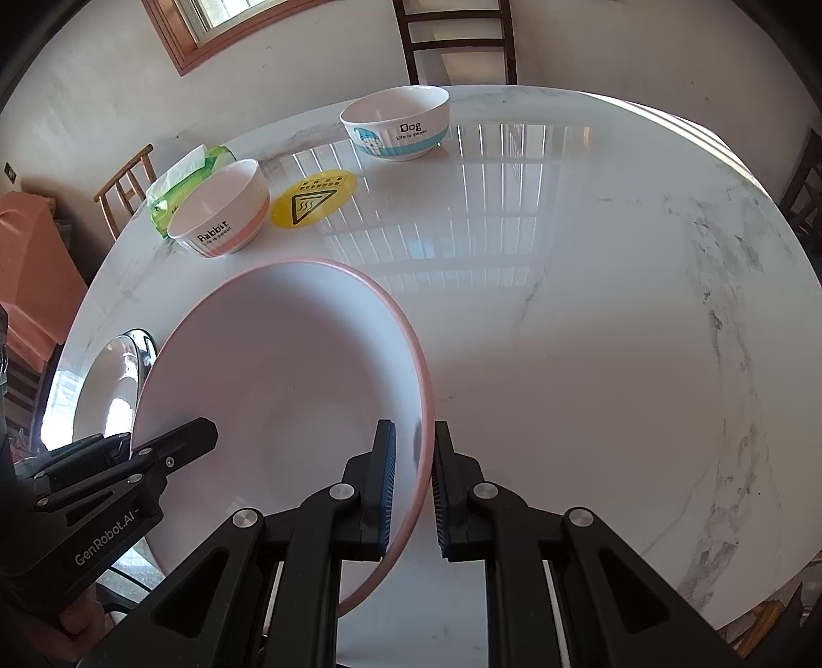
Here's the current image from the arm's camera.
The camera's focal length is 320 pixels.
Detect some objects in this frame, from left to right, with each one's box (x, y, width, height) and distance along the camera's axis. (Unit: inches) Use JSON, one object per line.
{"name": "white dog bowl", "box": [167, 159, 103, 98], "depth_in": 8.7}
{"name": "white dog bowl", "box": [340, 86, 110, 75], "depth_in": 9.1}

